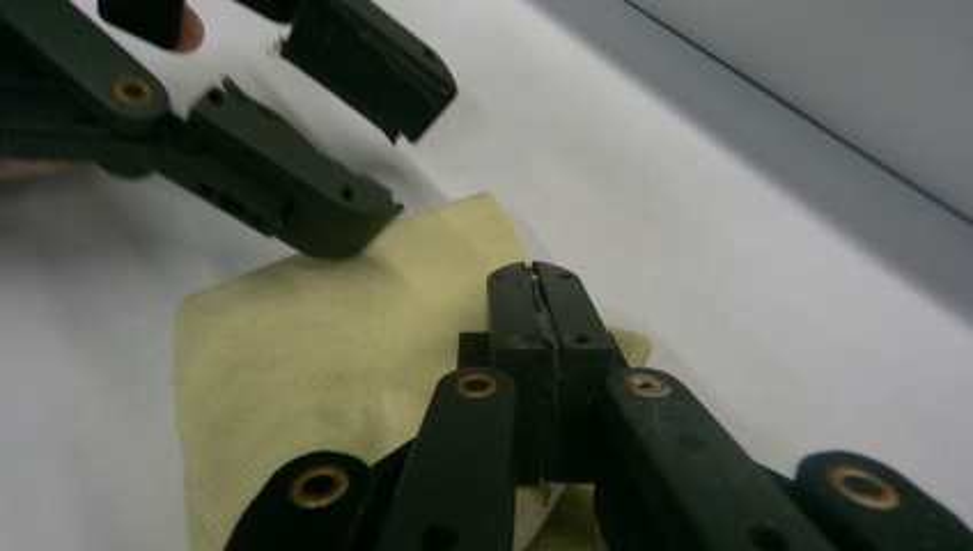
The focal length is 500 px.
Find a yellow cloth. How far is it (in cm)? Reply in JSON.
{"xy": [315, 343], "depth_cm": 10.4}
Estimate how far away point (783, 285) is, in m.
0.128
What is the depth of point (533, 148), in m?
0.158
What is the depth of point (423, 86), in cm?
12.5
